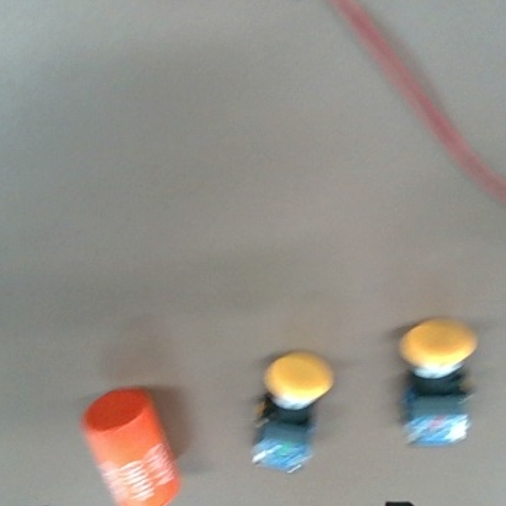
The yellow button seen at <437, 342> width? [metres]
Roughly 0.043 m.
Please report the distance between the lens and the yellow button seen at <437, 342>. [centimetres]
Roughly 33.3 cm.
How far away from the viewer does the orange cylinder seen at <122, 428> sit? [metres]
Roughly 0.365 m.
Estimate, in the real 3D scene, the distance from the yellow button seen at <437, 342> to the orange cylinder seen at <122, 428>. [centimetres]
Roughly 20.5 cm.
